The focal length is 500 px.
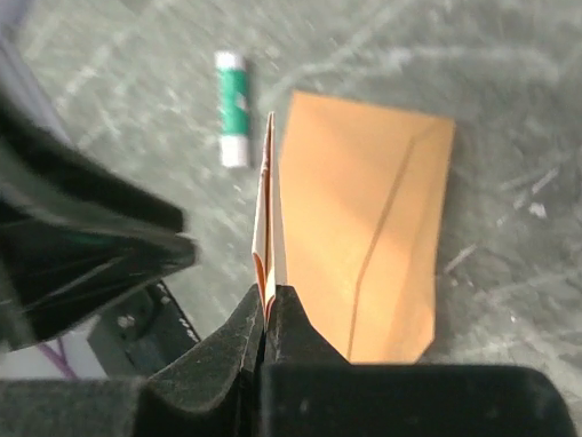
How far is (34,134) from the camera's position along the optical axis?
7.59 inches

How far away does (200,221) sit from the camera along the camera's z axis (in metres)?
0.406

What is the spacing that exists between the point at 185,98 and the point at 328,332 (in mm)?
221

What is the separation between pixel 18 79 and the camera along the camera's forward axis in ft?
1.848

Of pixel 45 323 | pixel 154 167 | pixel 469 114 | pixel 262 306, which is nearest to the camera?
pixel 262 306

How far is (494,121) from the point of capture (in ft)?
0.893

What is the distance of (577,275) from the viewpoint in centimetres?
25.1

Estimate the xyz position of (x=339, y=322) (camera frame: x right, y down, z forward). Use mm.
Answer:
(32, 70, 331)

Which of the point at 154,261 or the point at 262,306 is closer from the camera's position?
the point at 262,306

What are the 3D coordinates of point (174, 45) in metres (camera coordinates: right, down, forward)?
(-0.097, -0.144, 0.416)

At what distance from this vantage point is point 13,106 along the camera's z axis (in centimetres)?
18.8

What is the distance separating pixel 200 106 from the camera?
0.401 meters

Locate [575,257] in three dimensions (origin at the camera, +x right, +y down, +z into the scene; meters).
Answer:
(0.146, 0.020, 0.251)

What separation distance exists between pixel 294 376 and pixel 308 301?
0.316 metres

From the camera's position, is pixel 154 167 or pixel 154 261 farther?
pixel 154 167

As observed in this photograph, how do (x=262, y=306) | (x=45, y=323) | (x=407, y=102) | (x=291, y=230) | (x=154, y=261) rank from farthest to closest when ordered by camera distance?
(x=291, y=230) → (x=407, y=102) → (x=154, y=261) → (x=45, y=323) → (x=262, y=306)

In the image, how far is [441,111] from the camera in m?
0.289

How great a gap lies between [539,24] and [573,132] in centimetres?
5.9

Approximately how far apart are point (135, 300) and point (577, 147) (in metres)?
0.360

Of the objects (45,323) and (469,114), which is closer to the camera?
(45,323)

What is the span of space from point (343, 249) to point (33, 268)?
0.194 meters

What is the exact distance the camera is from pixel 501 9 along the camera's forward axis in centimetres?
26.9

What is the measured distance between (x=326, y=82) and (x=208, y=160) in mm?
119
